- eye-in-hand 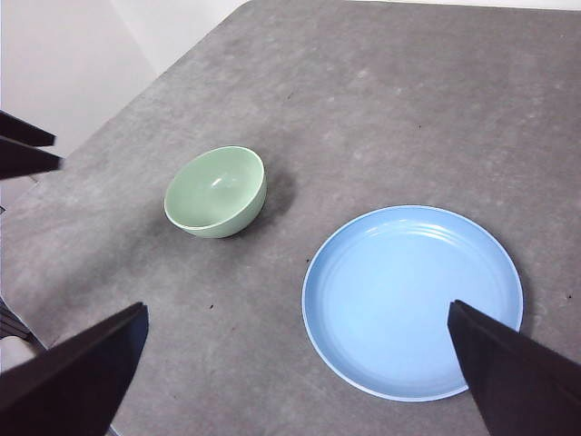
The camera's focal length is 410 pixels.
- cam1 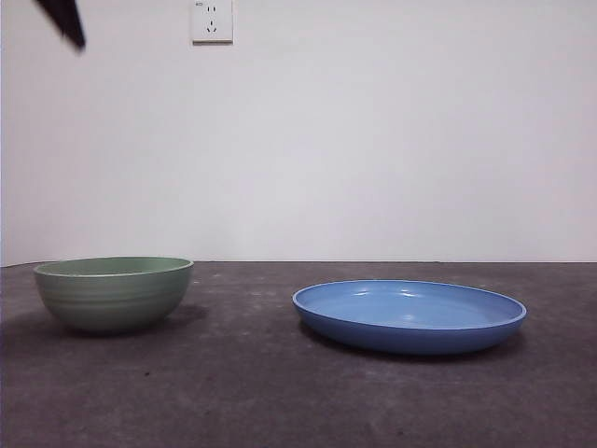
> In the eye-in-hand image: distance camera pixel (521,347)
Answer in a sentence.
The distance from the camera to pixel (521,347) is 3.6 inches.
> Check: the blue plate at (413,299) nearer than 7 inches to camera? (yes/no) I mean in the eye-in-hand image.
No.
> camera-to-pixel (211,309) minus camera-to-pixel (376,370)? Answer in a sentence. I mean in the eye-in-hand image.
The offset in depth of pixel (211,309) relative to pixel (376,370) is 3.8 inches.
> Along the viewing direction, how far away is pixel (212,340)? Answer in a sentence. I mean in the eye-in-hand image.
The z-distance from the camera to pixel (212,340) is 17.7 inches.
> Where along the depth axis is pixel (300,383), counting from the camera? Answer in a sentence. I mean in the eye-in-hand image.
Along the camera's viewing axis, pixel (300,383) is 15.5 inches out.
